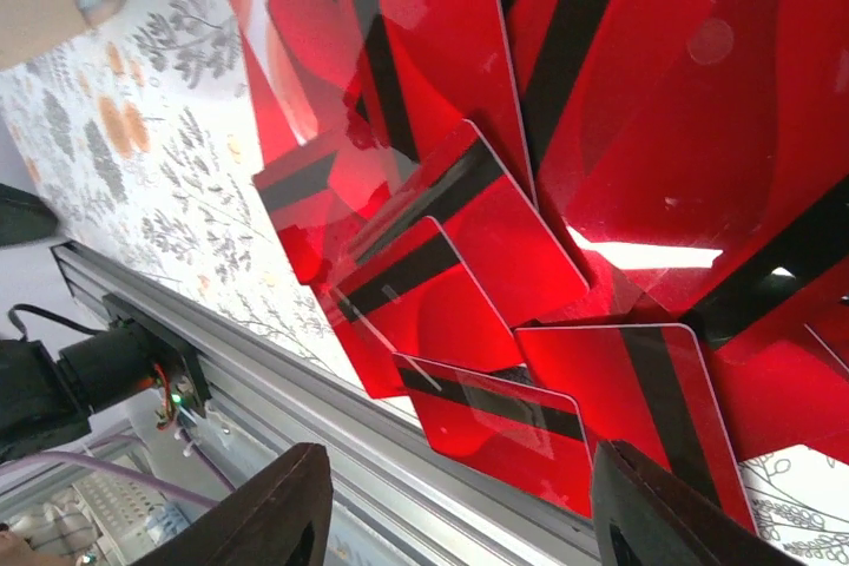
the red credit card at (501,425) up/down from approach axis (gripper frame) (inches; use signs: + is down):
2
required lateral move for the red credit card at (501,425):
right
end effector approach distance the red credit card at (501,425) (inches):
3
